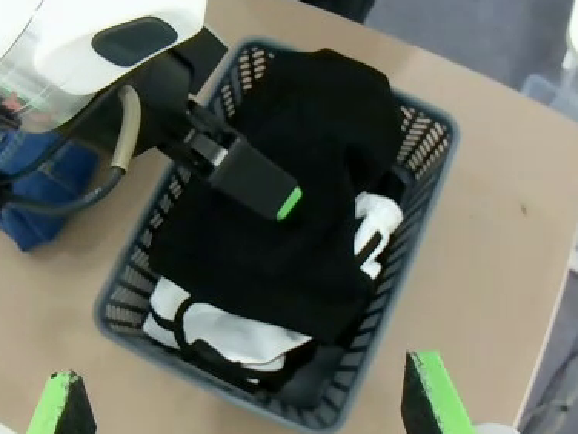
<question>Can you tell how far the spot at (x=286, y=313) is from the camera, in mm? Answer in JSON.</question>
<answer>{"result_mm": 405}</answer>
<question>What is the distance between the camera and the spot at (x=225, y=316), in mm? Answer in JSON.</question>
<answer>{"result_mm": 444}</answer>
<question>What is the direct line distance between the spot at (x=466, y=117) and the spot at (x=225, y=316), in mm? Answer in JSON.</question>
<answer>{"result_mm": 373}</answer>
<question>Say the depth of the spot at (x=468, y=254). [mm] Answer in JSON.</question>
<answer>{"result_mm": 583}</answer>
